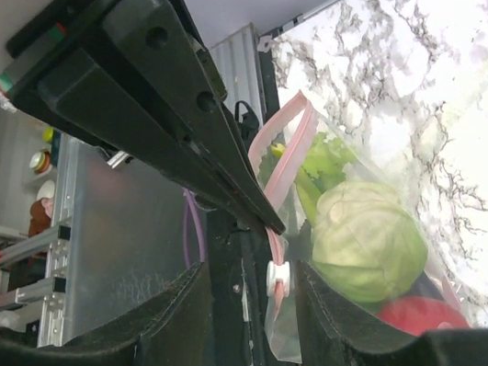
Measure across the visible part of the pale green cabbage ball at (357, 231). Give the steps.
Actual span ≈ 9.1 cm
Edge pixels: (333, 188), (395, 297)
Apparent span = √((395 - 333)² + (297 - 188)²) = 125 px
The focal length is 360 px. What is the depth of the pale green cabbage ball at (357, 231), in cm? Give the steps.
Depth = focal length × actual span / apparent span = 360 × 9.1 / 125 = 26.2 cm
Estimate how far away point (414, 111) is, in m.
0.460
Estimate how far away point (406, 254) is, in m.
0.259
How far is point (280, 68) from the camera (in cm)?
60.1
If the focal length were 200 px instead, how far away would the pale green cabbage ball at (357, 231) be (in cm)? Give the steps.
Depth = focal length × actual span / apparent span = 200 × 9.1 / 125 = 14.6 cm
